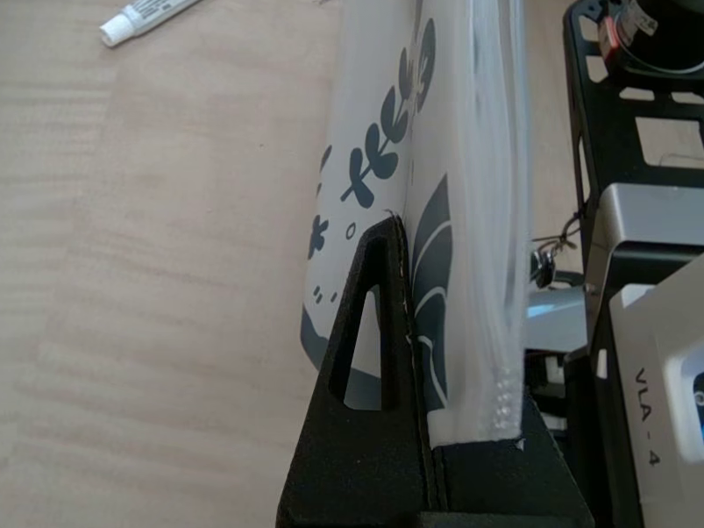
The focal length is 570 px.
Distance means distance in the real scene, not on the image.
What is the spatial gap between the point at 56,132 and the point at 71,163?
0.018 metres

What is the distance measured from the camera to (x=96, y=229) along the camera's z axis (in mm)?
225

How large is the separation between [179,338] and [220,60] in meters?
0.137

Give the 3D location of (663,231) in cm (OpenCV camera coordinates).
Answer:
(22.8, -2.3, 41.6)

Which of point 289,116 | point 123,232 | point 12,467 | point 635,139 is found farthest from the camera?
point 635,139

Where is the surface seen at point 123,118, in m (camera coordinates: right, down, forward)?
(-0.099, -0.063, 0.249)

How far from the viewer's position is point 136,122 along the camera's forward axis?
24.9 cm

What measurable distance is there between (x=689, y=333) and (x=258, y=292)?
23.0 centimetres

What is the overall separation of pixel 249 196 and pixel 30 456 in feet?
0.397

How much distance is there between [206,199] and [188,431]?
92 millimetres

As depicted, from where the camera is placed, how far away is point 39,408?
7.57 inches

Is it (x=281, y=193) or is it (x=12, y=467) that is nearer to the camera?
(x=12, y=467)

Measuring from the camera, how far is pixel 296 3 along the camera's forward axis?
0.948 feet

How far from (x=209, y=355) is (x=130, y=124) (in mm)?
111

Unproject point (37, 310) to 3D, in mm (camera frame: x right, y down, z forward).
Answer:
(-114, 17, 207)

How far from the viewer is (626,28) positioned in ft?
1.570

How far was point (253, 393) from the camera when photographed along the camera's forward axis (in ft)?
0.665

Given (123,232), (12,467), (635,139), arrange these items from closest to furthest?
(12,467) → (123,232) → (635,139)

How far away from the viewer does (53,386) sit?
0.643 feet

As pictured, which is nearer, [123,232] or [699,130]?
[123,232]

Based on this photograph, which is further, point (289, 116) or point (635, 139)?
point (635, 139)

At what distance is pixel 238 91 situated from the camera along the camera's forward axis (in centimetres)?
26.2

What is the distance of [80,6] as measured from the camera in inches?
10.85
